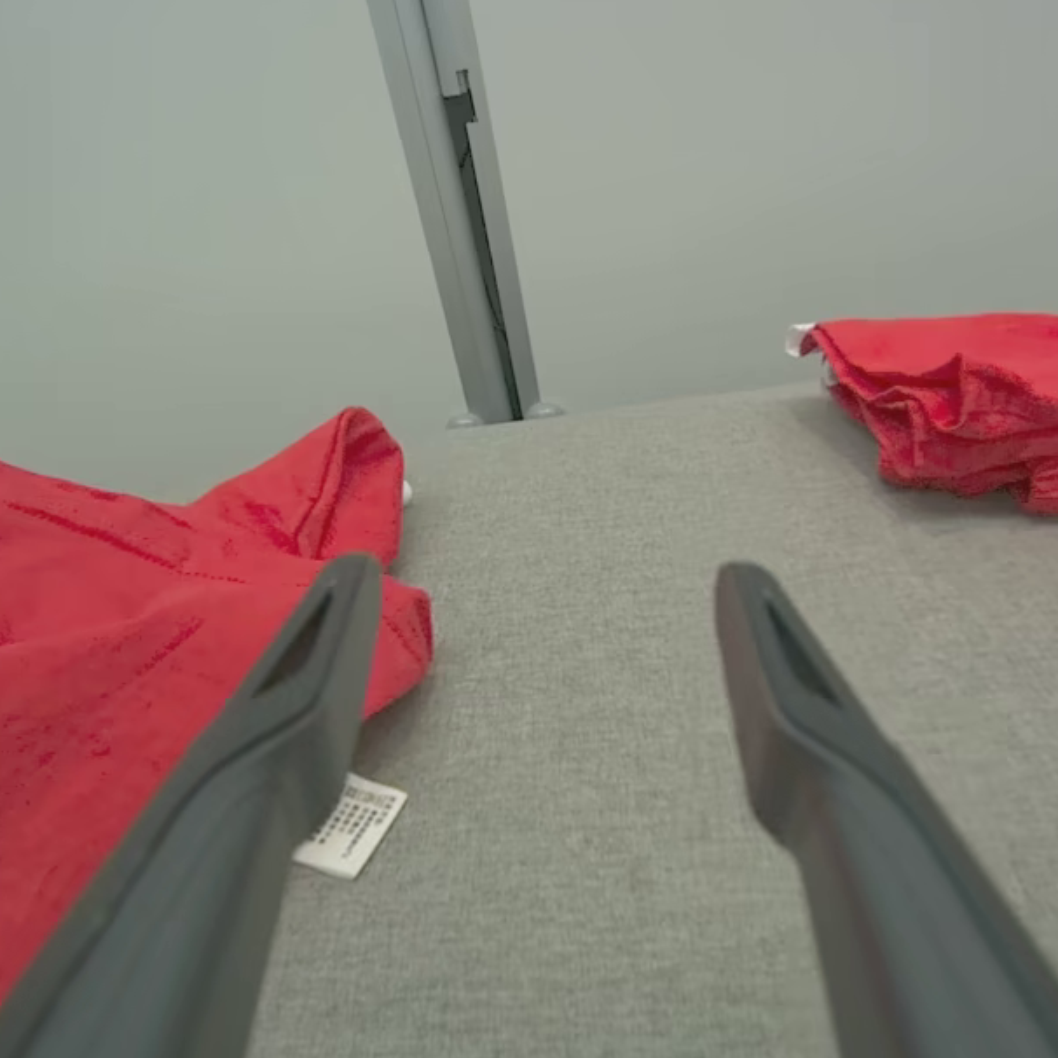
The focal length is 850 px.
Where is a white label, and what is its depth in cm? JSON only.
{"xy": [370, 803], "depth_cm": 21.2}
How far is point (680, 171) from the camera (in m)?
0.601
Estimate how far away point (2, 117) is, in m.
0.609
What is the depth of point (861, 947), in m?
0.063
